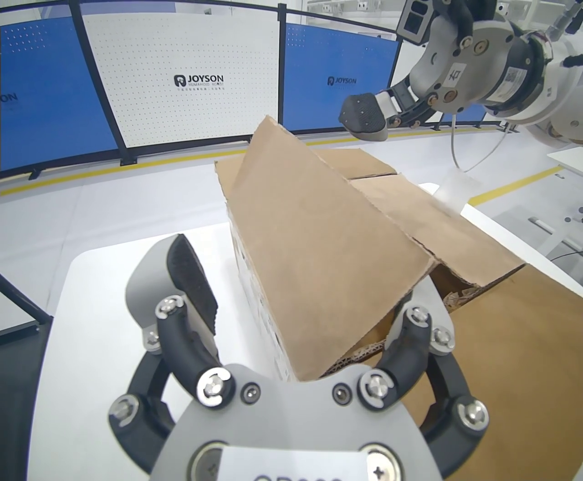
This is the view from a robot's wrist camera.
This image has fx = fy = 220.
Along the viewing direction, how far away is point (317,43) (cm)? 194.0 cm.
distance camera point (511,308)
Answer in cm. 18.7 cm.
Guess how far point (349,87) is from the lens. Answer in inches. 92.1 in.
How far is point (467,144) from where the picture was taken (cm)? 295.7 cm.
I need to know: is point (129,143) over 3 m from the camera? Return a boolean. False
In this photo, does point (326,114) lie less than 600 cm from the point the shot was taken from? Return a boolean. True
